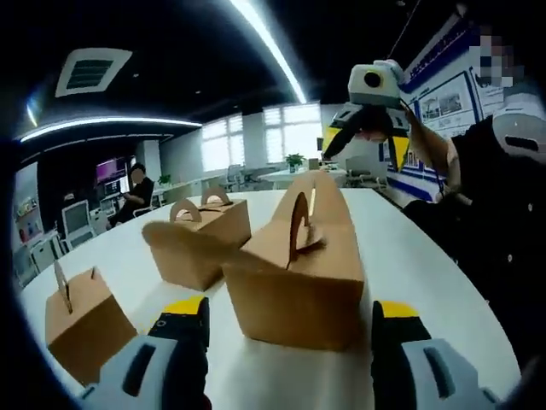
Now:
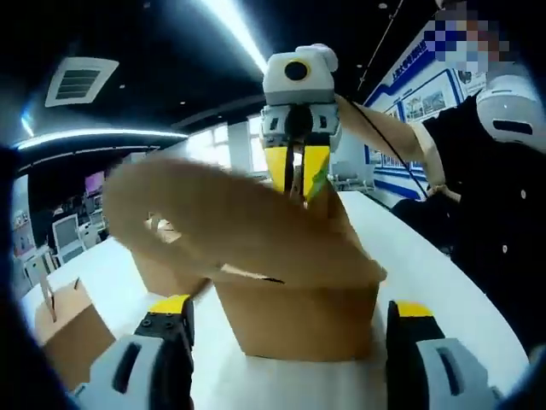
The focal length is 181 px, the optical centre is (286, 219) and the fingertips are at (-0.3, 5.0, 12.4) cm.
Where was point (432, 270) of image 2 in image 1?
[438, 272]
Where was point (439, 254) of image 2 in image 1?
[446, 258]
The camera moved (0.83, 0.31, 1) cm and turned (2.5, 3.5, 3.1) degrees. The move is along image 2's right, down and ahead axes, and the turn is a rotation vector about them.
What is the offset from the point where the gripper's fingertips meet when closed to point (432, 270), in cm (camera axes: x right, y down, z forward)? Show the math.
Same point in image 1: (438, 272)
Lens distortion: too large to triangulate
Depth by eye ≈ 18.3 cm
Right of the camera ≈ 20.5 cm
Down from the camera ≈ 7.2 cm
Offset = (right, down, depth) − fingertips = (20.5, 7.2, 18.3) − (-0.3, 5.0, 12.4) = (20.8, 2.2, 5.9) cm
Would closing now pinch that exact spot? no
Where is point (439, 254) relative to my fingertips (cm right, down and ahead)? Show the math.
Same point in image 1: (446, 258)
Lens distortion: too large to triangulate
Depth by eye ≈ 21.0 cm
Right of the camera ≈ 24.9 cm
Down from the camera ≈ 5.8 cm
Offset = (right, down, depth) − fingertips = (24.9, 5.8, 21.0) − (-0.3, 5.0, 12.4) = (25.2, 0.8, 8.6) cm
Would closing now pinch that exact spot? no
